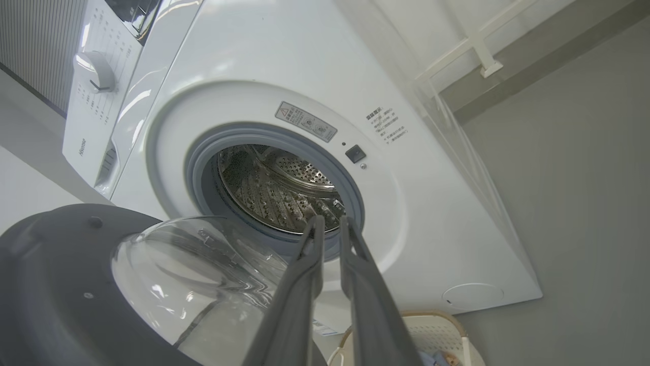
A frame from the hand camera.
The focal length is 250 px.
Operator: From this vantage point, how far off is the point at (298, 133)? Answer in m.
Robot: 0.319 metres
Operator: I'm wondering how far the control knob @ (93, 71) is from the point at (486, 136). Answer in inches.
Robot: 38.4 inches
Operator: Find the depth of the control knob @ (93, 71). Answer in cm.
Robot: 30.9 centimetres
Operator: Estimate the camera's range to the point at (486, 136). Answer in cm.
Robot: 82.0 centimetres
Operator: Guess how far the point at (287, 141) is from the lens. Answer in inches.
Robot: 12.9 inches
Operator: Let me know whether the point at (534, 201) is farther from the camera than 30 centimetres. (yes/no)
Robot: Yes
